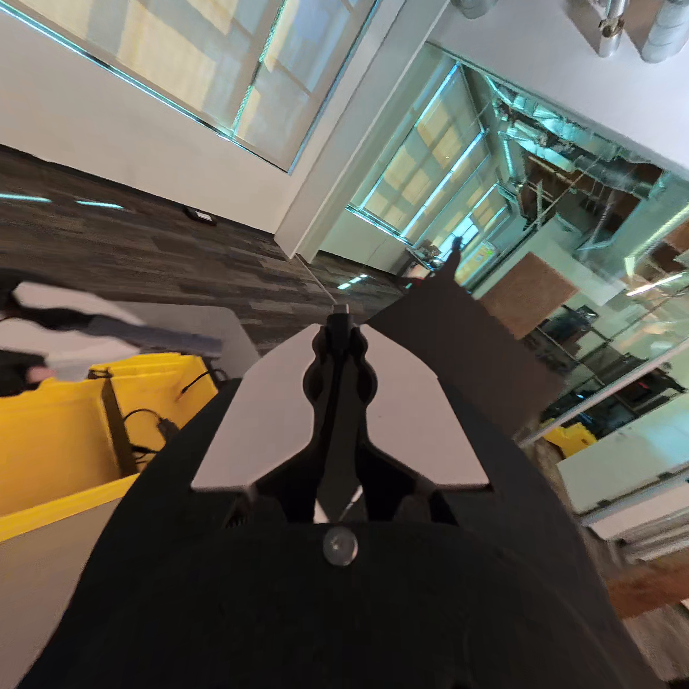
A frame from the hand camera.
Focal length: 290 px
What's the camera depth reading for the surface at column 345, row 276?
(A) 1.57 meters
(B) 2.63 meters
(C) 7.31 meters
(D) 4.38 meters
D

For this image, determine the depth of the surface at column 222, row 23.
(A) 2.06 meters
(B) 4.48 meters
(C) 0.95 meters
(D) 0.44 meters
A

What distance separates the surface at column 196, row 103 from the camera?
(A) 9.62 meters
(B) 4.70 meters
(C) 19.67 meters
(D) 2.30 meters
D

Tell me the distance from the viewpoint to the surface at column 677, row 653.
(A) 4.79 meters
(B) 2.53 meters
B

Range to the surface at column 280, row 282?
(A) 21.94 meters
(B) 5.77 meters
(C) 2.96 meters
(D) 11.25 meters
C

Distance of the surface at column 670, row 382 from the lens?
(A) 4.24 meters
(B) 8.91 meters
A

